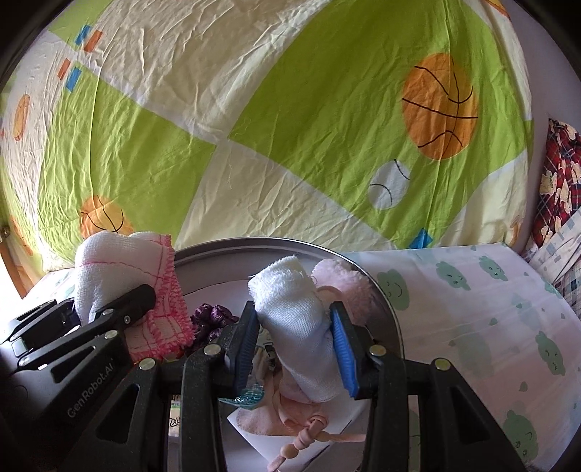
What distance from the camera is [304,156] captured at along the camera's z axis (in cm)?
26.4

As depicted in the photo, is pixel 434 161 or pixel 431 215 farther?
pixel 431 215

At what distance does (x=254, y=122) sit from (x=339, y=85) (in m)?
0.113

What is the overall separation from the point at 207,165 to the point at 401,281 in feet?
0.936

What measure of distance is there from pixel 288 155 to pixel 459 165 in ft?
0.824

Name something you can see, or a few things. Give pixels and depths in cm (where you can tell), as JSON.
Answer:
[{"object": "white towel", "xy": [294, 305], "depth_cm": 10.7}, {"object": "beaded cord", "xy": [289, 451]}, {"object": "gauze cloth", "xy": [124, 261], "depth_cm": 11.5}, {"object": "cloud-print sheet", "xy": [472, 312], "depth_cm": 18.4}, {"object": "pink fluffy cloth", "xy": [345, 280], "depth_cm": 15.6}]

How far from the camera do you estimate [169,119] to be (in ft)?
0.681

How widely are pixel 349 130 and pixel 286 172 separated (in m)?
0.098

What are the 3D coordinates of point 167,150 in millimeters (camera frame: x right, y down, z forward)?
(-160, -127, 230)

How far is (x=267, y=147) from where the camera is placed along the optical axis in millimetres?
254

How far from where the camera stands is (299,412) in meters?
0.094

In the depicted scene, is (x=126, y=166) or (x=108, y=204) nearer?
(x=126, y=166)

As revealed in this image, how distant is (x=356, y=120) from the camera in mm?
235

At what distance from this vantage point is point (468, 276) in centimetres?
23.7

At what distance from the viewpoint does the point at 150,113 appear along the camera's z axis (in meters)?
0.197

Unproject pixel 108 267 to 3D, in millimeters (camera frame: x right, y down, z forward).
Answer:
(-116, 11, 104)

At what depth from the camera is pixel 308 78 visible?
0.666ft

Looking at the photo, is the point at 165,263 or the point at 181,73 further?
the point at 181,73
